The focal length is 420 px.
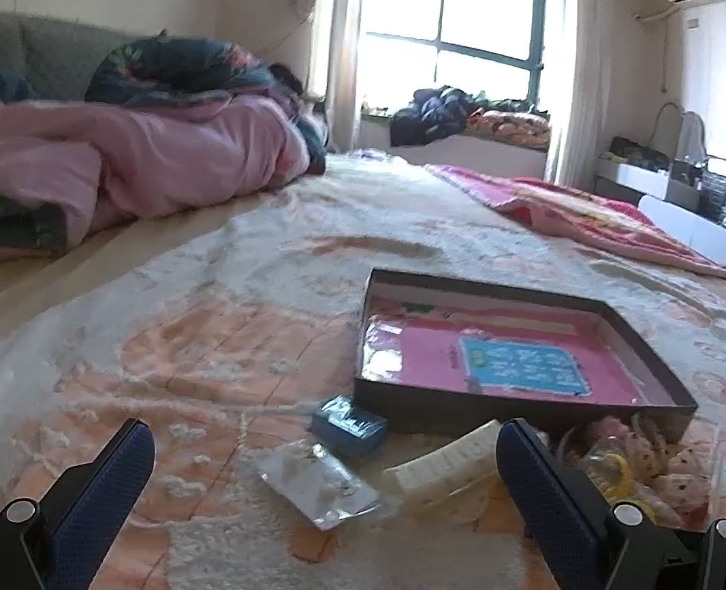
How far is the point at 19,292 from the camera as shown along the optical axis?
37.3 centimetres

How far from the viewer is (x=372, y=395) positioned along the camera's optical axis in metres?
0.270

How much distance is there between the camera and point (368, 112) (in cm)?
277.3

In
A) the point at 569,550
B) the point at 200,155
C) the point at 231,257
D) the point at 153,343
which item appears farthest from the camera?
the point at 200,155

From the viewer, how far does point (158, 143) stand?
24.87 inches

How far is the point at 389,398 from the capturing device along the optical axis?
26.9 centimetres

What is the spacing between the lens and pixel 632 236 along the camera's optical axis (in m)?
0.978

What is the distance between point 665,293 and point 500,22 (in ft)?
10.806

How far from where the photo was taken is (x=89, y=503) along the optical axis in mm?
64

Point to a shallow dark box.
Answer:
(521,411)

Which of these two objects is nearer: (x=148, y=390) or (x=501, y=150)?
(x=148, y=390)

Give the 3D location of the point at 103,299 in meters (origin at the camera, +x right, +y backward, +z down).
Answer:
(-0.277, -0.389, 0.003)

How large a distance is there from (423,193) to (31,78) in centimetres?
125.5

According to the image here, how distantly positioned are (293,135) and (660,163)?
2.861 m

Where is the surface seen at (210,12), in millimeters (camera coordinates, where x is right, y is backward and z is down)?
(-985, -2276, -1963)

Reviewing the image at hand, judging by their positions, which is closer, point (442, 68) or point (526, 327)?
point (526, 327)

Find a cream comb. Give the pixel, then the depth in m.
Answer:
(443, 467), 0.201 m

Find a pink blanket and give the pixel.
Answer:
[582, 217]

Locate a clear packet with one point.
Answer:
[318, 484]

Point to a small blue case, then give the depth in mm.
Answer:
(349,425), 245 mm

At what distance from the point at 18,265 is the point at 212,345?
377mm

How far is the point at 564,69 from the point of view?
8.081ft
